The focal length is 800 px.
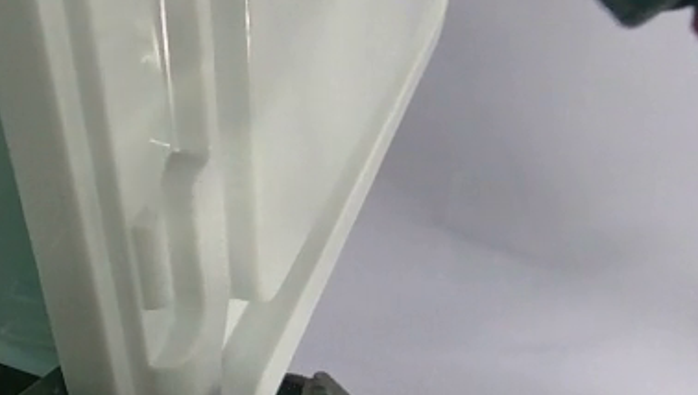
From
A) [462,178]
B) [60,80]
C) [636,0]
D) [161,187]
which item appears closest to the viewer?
[636,0]

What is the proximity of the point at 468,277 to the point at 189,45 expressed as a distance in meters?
0.48

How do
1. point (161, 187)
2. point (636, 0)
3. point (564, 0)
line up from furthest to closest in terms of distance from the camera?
point (564, 0) → point (161, 187) → point (636, 0)

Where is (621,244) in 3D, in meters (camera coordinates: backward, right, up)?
(-0.547, 0.173, -0.032)

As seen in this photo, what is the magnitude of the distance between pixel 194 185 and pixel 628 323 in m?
0.51

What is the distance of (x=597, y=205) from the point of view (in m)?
0.54

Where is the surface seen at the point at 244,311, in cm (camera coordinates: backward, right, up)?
(-15.6, -2.1, -2.2)

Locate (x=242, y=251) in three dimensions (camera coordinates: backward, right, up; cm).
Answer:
(-14.6, -2.0, -1.0)

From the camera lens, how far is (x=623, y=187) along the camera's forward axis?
1.734 ft

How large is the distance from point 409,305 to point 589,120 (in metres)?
0.18

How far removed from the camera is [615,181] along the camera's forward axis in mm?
528

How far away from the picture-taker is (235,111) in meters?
0.13

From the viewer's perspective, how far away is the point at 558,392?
609 millimetres

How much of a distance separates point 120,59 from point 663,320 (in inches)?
20.81

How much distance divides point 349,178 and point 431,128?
33.7 cm

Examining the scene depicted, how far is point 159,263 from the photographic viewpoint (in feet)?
0.40

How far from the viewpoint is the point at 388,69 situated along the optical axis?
240 mm

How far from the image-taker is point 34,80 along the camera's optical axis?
9.6 cm

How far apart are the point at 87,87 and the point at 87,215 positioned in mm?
17

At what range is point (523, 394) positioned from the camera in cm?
61.7

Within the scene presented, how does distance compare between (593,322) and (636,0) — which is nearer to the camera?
(636,0)

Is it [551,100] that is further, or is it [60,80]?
[551,100]

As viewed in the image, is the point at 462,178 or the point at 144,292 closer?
the point at 144,292
